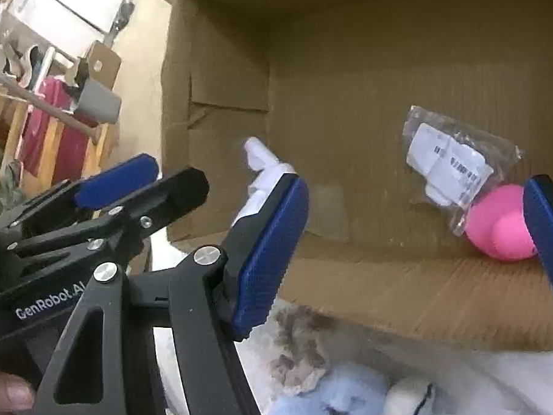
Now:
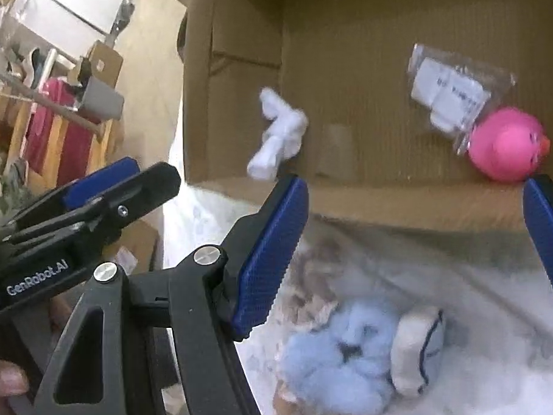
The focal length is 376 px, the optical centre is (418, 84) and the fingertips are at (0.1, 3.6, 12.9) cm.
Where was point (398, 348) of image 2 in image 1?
out of view
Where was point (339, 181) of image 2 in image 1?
[328, 242]
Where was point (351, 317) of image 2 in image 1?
[339, 387]
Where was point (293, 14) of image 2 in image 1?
[280, 57]
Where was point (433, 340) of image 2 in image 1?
out of view
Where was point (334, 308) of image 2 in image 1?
[322, 375]
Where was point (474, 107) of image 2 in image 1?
[474, 182]
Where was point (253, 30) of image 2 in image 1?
[237, 73]
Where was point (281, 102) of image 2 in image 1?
[268, 153]
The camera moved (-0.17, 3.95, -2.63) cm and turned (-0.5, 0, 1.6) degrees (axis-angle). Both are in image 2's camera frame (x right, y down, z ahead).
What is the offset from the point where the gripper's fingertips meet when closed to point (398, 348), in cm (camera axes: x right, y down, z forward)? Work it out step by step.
Same point in image 1: out of view, so can't triangulate
Depth ≈ 17.7 cm
Right of the camera ≈ -1.1 cm
Down from the camera ≈ 15.2 cm
From the fingertips = (right, down, depth) - fingertips = (-1.1, 15.2, 17.7) - (0.1, 3.6, 12.9) = (-1.2, 11.6, 4.8) cm
Would closing now pinch that exact spot? no
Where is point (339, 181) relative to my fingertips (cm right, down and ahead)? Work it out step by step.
Same point in image 1: (328, 242)
Lens distortion: too large to triangulate
Depth ≈ 27.2 cm
Right of the camera ≈ -6.0 cm
Down from the camera ≈ 7.3 cm
From the fingertips = (right, down, depth) - fingertips = (-6.0, 7.3, 27.2) - (0.1, 3.6, 12.9) = (-6.1, 3.7, 14.3) cm
Would closing now pinch that exact spot? no
